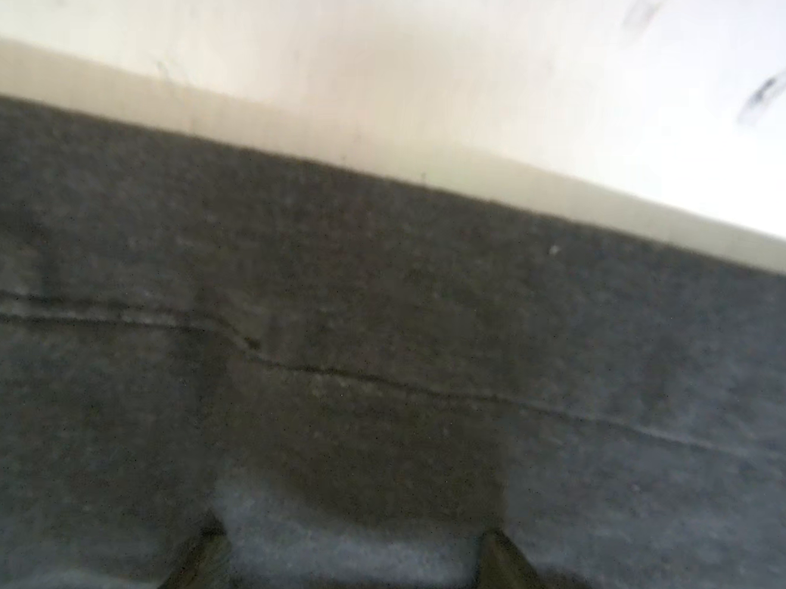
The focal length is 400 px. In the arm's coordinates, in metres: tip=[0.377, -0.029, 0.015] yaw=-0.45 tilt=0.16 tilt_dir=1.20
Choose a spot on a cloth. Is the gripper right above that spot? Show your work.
Cloth: pixel (120, 332)
Spot straight below the gripper: (351, 560)
Gap right in the image ≈ -0.041 m
Gap up in the image ≈ 0.055 m
Image right, in the arm's axes = (cos(yaw), sin(yaw)) = (cos(-0.45), sin(-0.45)) = (0.900, -0.435)
Image up, in the arm's axes = (-sin(yaw), cos(yaw)) = (0.435, 0.900)
Move = gap right × image right + gap up × image up = -0.041 × (0.900, -0.435) + 0.055 × (0.435, 0.900) = (-0.013, 0.067) m
New position = tip + move = (0.377, -0.029) + (-0.013, 0.067) = (0.364, 0.038) m
Length of the move = √((-0.013)² + 0.067²) = 0.068 m
Lined up (within 0.02 m)? 0.068 ≥ 0.02, so no
